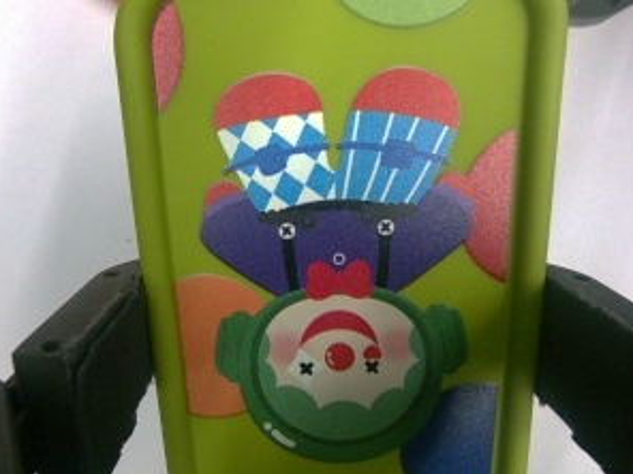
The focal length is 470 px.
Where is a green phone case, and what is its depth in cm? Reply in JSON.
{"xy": [343, 122], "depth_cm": 7.4}
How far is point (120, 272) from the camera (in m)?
0.087
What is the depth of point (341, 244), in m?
0.079
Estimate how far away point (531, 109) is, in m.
0.072
